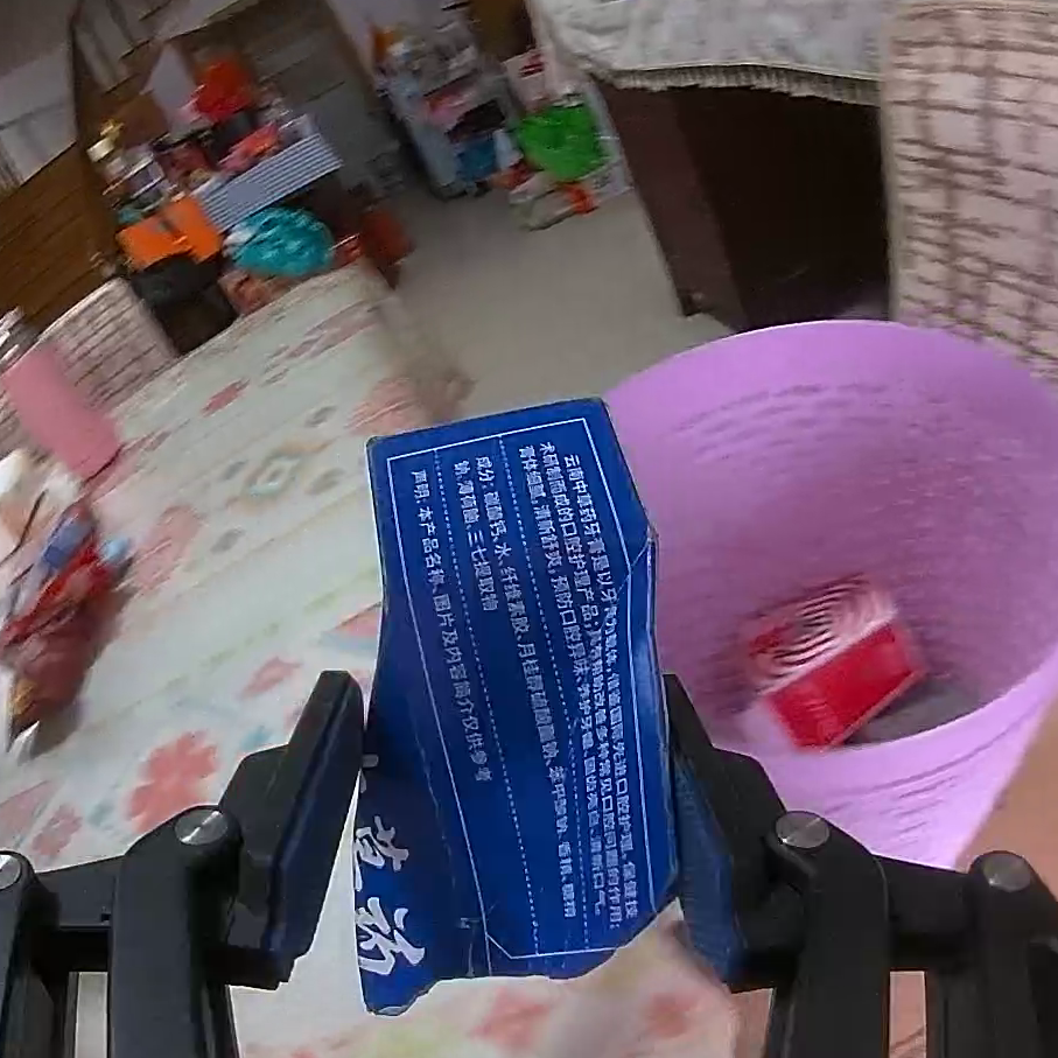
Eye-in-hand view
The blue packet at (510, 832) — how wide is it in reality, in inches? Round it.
2
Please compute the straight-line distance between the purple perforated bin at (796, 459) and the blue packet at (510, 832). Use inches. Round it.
11
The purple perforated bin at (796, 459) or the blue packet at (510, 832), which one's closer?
blue packet
